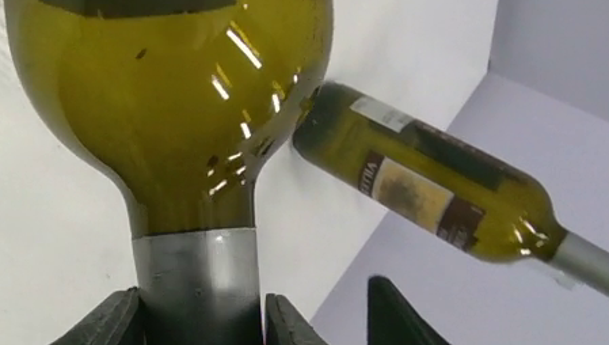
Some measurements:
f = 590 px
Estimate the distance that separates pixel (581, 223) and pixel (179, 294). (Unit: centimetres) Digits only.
90.8
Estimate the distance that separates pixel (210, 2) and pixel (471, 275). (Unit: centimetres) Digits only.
87.0
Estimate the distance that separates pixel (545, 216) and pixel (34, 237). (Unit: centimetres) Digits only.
35.3
